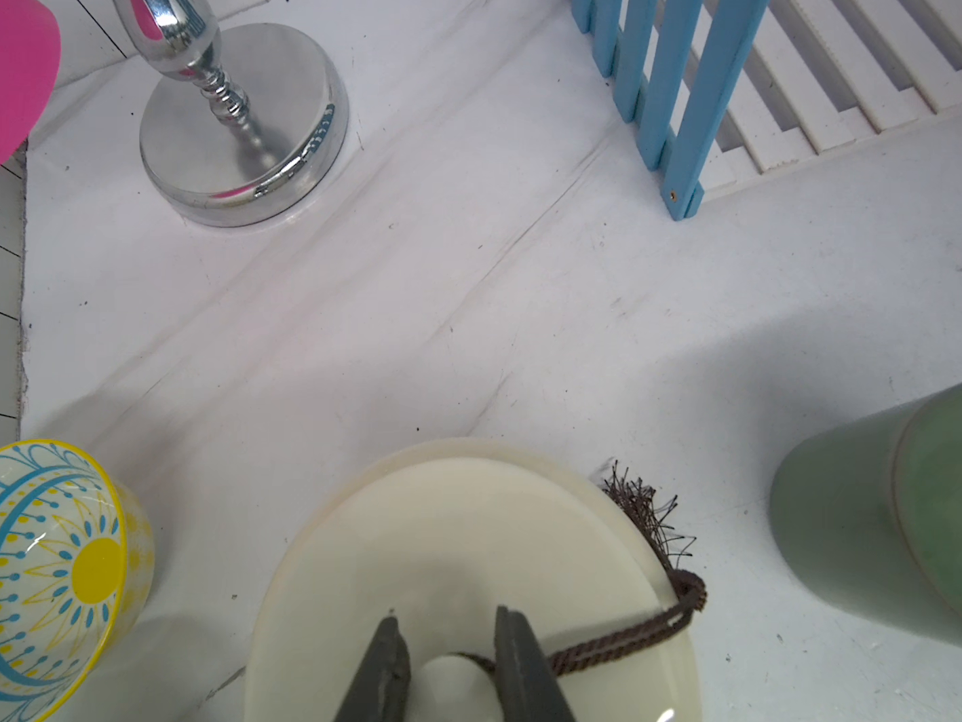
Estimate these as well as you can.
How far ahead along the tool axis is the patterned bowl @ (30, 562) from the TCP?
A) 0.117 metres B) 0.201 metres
A) 0.117 metres
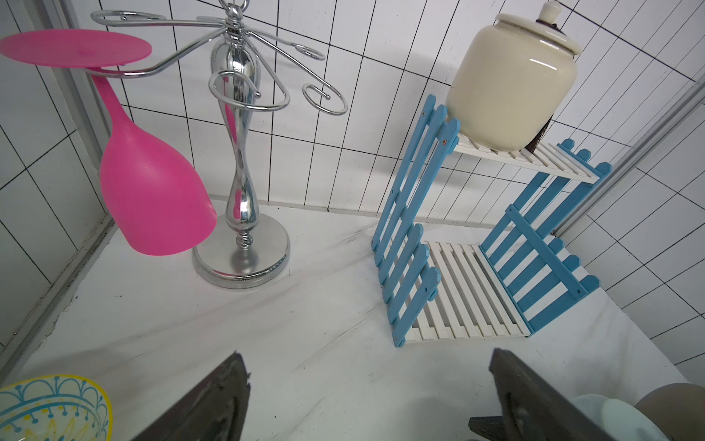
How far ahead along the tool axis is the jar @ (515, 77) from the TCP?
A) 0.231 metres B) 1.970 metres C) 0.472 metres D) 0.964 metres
A) 0.231 metres
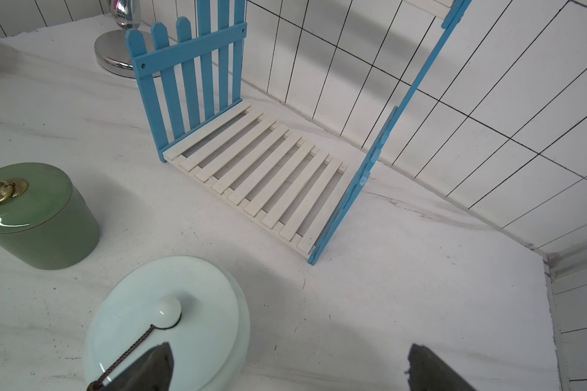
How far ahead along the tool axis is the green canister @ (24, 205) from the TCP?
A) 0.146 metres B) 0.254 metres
A) 0.146 metres
